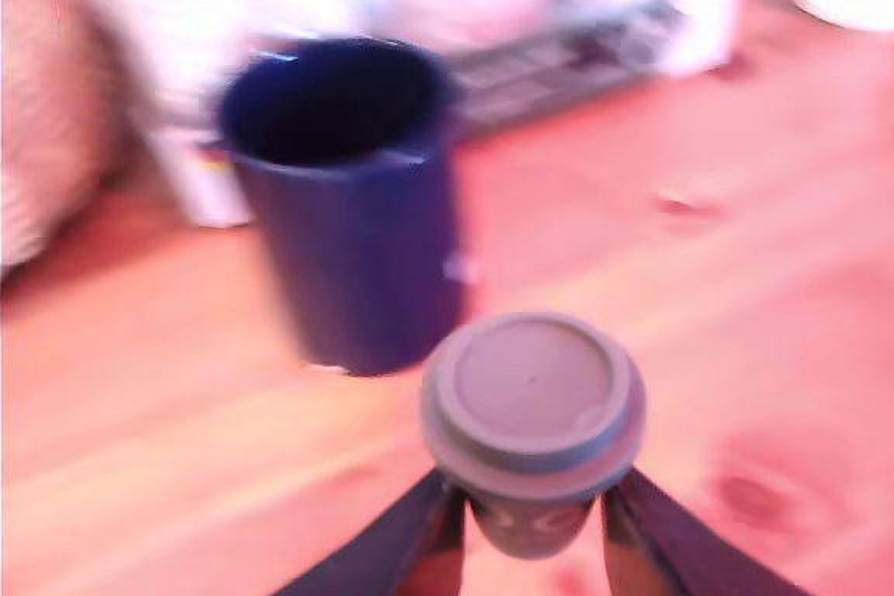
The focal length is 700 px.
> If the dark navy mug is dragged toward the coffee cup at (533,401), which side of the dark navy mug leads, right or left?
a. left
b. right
b
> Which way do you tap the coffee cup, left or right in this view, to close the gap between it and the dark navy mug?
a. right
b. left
b
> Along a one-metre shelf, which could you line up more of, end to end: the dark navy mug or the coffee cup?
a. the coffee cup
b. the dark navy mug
a
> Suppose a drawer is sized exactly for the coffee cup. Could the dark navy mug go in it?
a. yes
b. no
b
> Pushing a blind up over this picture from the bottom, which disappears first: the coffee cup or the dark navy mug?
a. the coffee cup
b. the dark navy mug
a
